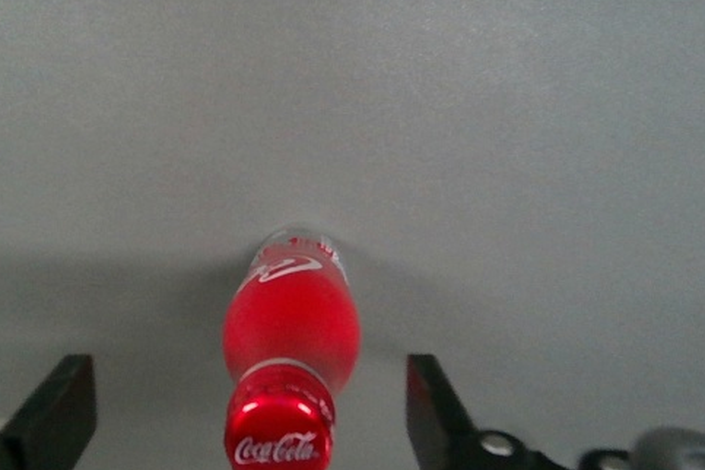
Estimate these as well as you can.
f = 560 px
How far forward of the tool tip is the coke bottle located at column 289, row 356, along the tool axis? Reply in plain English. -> The coke bottle located at column 289, row 356 lies ahead of the gripper tips, along the gripper axis, by 0.010 meters.
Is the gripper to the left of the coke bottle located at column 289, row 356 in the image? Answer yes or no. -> Yes
